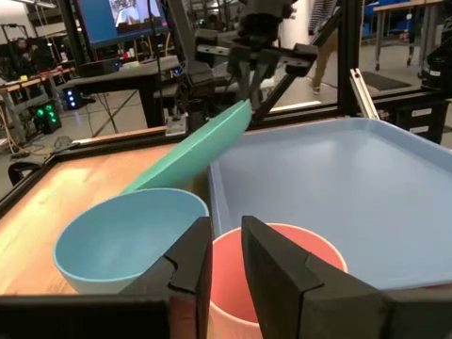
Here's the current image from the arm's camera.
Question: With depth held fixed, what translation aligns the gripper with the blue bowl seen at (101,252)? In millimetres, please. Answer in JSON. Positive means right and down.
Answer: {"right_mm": -116, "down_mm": 145}

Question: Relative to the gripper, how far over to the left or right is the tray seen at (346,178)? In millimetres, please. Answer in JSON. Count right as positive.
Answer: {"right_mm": 216}

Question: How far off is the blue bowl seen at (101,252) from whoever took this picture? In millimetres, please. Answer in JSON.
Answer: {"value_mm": 341}

